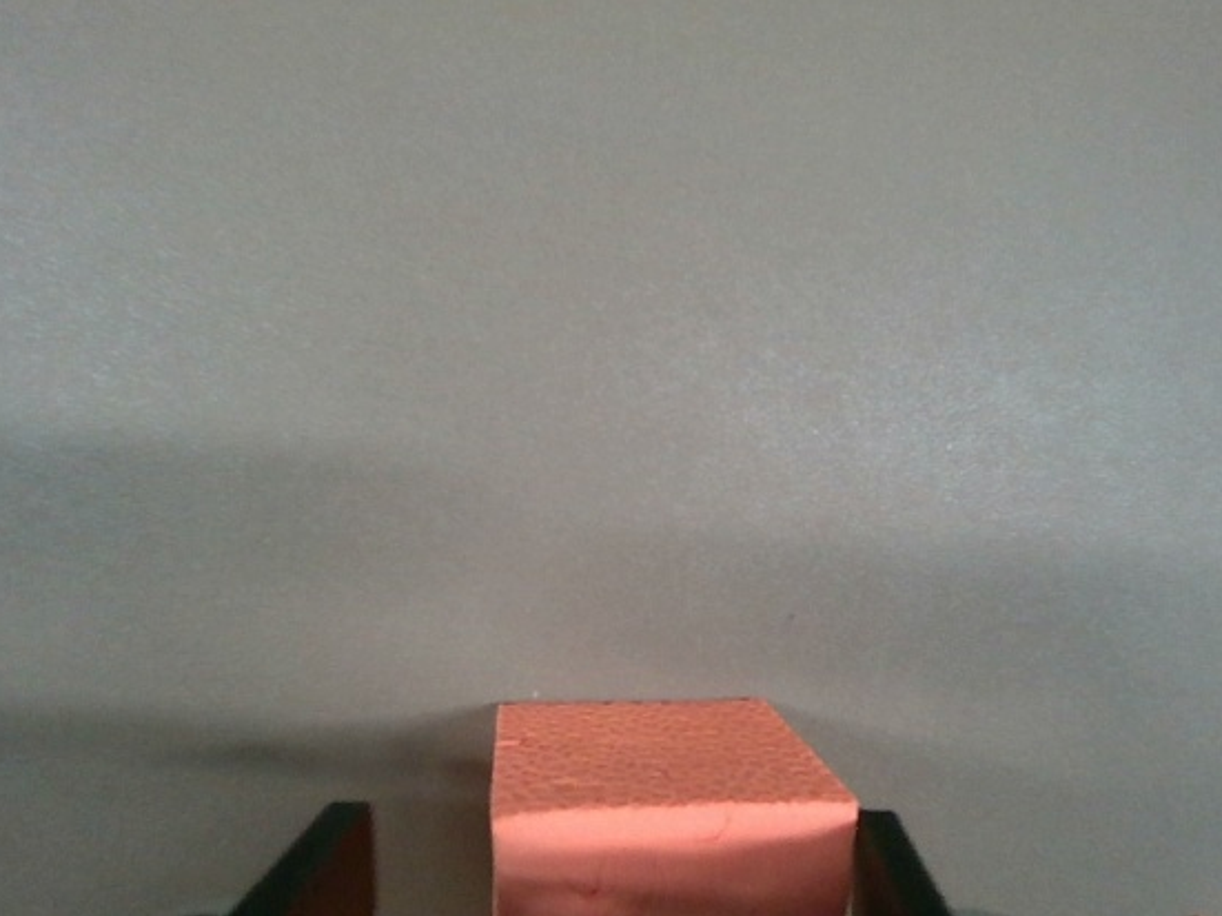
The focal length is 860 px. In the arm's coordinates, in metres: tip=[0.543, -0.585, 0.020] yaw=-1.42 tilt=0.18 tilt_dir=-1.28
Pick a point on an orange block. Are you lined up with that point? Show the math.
Orange block: at (657, 872)
Spot straight below the gripper: (613, 862)
Error right in the image: about 0.003 m
Error up in the image: about 0.012 m
Image right, in the arm's axes = (cos(yaw), sin(yaw)) = (cos(-1.42), sin(-1.42)) = (0.150, -0.989)
Image up, in the arm's axes = (-sin(yaw), cos(yaw)) = (0.989, 0.150)
Move = error right * image right + error up * image up = 0.003 * (0.150, -0.989) + 0.012 * (0.989, 0.150) = (0.012, -0.001) m
New position = tip + move = (0.543, -0.585) + (0.012, -0.001) = (0.555, -0.586) m
Length of the move = sqrt(0.012^2 + (-0.001)^2) = 0.012 m
Lined up (within 0.02 m)? 0.012 < 0.02, so yes
